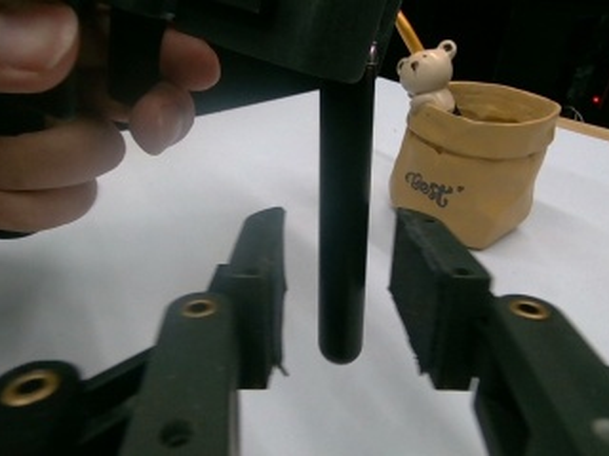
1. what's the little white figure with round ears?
a small bear figurine
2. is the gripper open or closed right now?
it's open
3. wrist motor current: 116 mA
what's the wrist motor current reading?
the wrist motor current is 116 mA.
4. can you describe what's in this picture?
a hand holds a black device with a dark rod hanging down between two black gripper jaws, with a tan pot and a little bear behind on a white table.
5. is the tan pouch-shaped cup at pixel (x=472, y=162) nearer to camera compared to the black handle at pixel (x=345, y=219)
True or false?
false
